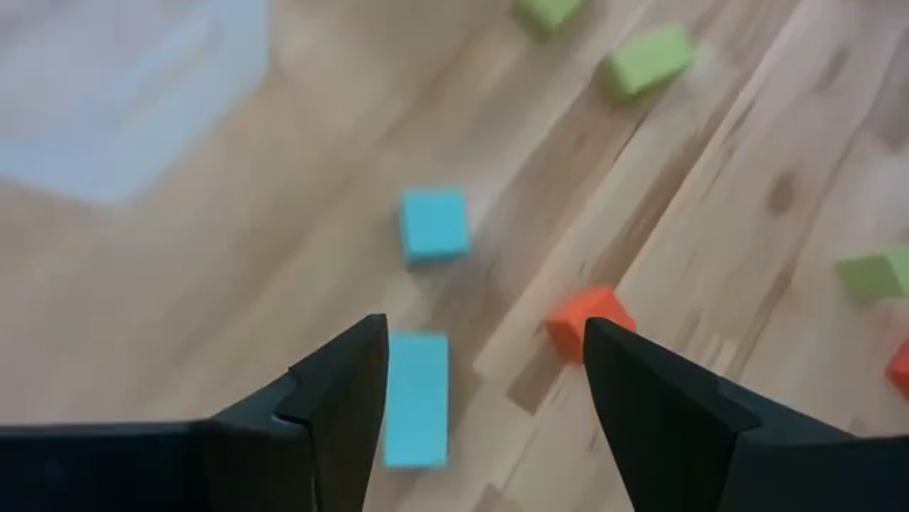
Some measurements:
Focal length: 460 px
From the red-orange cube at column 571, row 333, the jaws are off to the left as seen in the photo.
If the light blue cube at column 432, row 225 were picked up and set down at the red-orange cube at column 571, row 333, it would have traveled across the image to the right.
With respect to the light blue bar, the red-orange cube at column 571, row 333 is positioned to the right in the frame.
